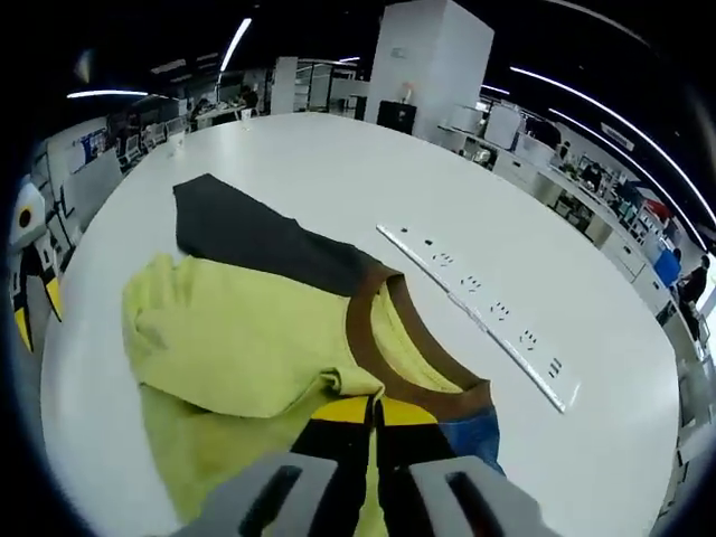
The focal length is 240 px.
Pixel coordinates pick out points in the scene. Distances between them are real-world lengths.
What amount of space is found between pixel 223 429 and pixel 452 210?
39.7 cm

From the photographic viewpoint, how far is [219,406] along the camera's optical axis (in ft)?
0.353

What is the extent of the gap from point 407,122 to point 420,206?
2332 mm

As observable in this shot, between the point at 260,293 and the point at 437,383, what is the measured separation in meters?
0.158

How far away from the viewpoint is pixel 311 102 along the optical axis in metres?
4.584

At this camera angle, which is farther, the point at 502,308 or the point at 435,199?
the point at 435,199

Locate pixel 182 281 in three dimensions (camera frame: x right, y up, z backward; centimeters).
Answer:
(-18.1, 0.6, -17.5)

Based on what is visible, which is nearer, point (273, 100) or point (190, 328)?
point (190, 328)

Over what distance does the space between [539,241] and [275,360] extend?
453 millimetres

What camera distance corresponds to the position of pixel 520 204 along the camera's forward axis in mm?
477

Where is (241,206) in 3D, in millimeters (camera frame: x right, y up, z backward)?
(-184, 116, -285)

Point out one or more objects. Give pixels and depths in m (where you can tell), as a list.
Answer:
- dark grey sheet (252,236): 0.239 m
- blue sheet (470,430): 0.128 m
- brown collar (385,336): 0.173 m
- white table (336,167): 0.427 m
- long clear ruler (481,308)
- shirt (241,341): 0.150 m

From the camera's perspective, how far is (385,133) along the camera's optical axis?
796 mm

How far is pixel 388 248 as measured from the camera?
0.851ft

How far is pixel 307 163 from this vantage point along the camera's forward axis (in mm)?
427

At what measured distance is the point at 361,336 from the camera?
0.171 metres

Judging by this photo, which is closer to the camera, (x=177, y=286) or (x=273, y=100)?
(x=177, y=286)

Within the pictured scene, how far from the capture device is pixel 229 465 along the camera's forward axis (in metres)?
0.088
